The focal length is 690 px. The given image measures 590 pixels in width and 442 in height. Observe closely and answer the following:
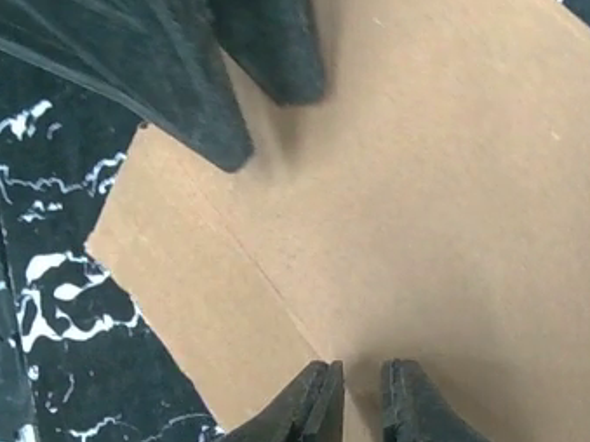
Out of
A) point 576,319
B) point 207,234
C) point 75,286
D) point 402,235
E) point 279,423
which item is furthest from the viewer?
point 75,286

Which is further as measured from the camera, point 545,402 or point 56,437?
point 56,437

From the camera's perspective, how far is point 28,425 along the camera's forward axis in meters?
0.319

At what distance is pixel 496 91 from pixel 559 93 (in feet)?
0.045

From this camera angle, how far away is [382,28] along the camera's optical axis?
16.6 centimetres

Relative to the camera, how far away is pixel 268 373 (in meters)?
0.174

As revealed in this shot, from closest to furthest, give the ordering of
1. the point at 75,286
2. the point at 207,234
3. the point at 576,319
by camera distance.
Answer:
the point at 576,319
the point at 207,234
the point at 75,286

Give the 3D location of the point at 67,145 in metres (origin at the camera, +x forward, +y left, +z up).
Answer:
(0.308, 0.094, 0.031)

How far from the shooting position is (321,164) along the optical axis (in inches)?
6.70

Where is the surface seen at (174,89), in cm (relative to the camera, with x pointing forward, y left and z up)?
(14.6, 2.4, 2.6)

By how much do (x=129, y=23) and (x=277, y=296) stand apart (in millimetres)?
70

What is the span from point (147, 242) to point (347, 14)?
87 mm

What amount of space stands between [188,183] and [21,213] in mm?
158

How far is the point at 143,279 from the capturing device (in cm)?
20.8

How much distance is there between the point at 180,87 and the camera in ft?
0.475

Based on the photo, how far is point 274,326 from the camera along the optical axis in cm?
17.3

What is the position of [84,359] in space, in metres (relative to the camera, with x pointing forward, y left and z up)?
(0.297, 0.087, -0.059)

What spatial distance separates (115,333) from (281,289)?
0.137 meters

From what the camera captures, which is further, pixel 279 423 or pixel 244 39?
pixel 244 39

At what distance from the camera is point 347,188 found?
165 mm

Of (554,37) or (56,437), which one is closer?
(554,37)

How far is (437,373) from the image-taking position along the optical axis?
0.148m

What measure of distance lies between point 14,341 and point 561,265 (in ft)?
0.879
